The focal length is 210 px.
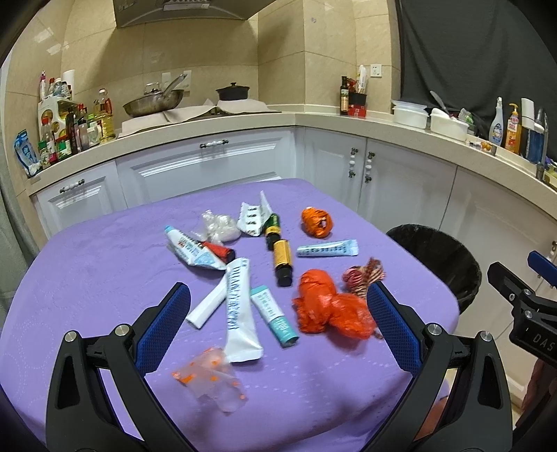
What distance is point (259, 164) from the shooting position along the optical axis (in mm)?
949

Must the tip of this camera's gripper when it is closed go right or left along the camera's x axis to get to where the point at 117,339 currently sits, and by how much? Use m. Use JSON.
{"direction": "left", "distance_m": 0.062}

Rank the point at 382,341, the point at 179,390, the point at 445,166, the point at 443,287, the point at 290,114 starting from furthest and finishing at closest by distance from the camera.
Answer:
the point at 290,114
the point at 445,166
the point at 443,287
the point at 382,341
the point at 179,390

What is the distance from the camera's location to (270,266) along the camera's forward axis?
0.29m

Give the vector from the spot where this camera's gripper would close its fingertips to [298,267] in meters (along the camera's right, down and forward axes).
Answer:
(0.025, 0.024, 0.157)

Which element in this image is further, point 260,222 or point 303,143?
point 303,143

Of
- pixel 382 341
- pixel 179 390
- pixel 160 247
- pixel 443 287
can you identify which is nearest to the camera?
pixel 179 390

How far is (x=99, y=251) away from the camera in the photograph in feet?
1.00

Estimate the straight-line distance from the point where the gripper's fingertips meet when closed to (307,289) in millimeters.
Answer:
88

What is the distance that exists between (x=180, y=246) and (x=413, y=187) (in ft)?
2.21

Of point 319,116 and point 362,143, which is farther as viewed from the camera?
point 319,116

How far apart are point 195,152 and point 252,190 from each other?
40.5 centimetres

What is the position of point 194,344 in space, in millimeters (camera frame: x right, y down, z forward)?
(-87, 122, 183)

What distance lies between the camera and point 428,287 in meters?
0.24

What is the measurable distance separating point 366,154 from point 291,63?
742mm

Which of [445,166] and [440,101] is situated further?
[440,101]

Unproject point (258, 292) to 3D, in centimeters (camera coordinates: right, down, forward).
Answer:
(-2.5, 8.1, 24.7)

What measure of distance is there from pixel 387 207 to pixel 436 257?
0.914ft

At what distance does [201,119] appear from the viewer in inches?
28.67

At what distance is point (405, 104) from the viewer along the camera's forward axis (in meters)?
0.75

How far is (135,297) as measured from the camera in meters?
0.23

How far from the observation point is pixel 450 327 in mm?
180

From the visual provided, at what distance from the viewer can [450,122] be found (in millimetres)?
541

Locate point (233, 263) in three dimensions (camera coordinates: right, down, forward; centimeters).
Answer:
(-5.6, 4.7, 25.1)

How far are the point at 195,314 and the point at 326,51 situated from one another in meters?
1.34

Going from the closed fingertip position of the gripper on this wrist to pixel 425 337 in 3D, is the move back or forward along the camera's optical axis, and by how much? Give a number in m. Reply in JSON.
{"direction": "back", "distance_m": 0.070}

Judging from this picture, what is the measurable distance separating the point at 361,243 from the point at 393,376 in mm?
219
